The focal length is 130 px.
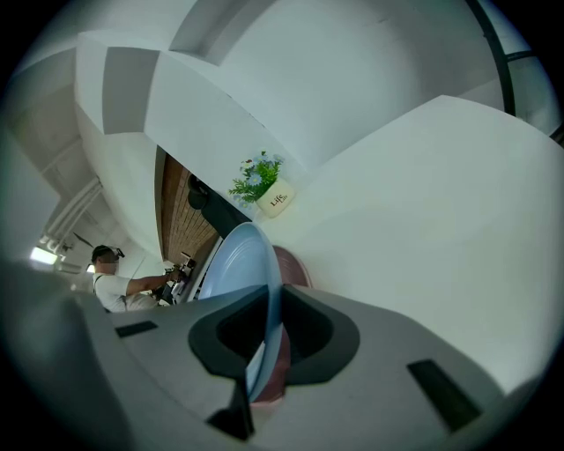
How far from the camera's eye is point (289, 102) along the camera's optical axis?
0.296 meters

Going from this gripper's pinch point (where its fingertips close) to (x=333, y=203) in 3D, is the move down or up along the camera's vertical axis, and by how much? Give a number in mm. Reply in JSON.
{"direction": "up", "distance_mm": 91}

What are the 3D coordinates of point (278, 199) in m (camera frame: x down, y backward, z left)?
(-0.066, -0.387, 0.008)

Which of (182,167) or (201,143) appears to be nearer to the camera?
(201,143)

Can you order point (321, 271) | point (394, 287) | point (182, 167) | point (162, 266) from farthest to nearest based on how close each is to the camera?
point (162, 266) → point (182, 167) → point (321, 271) → point (394, 287)

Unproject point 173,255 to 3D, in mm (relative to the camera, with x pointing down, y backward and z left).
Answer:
(907, -2923, 2852)

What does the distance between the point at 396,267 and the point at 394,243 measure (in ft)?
0.097

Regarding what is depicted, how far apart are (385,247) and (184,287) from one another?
150.4cm

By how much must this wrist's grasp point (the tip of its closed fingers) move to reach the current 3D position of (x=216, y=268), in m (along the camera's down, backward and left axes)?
(0.029, -0.108, 0.106)

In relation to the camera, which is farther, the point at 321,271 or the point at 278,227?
the point at 278,227

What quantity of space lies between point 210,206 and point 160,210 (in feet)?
3.396

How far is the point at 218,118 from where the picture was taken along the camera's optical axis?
0.351 meters

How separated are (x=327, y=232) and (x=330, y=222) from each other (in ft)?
0.073

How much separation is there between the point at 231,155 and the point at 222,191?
212 mm

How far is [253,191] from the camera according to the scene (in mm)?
356

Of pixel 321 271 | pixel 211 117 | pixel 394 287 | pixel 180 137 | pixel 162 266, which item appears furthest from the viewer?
pixel 162 266

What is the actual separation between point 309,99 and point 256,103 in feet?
0.500

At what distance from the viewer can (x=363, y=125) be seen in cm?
29.3

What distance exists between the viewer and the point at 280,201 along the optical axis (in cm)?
39.0

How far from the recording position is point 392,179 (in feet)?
0.563

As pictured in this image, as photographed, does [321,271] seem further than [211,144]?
No

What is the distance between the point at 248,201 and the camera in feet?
1.145

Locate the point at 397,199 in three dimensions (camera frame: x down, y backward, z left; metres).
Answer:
(-0.031, -0.150, -0.165)

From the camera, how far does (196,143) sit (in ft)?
1.423

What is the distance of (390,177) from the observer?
175 mm

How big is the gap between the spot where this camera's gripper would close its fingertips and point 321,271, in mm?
103

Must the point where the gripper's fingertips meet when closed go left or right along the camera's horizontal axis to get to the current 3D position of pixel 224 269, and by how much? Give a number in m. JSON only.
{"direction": "left", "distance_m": 0.088}
